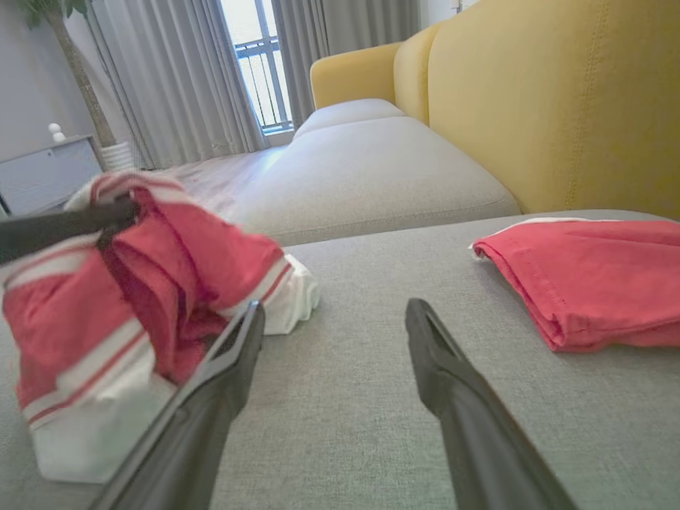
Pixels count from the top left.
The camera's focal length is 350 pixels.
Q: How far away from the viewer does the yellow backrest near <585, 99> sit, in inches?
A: About 18.9 in.
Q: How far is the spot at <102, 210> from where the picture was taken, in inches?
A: About 8.1 in.
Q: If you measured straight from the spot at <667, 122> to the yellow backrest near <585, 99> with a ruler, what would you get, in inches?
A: About 4.3 in.
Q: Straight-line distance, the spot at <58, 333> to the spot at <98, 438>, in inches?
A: About 2.4 in.
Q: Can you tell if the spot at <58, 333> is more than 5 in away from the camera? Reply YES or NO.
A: YES.
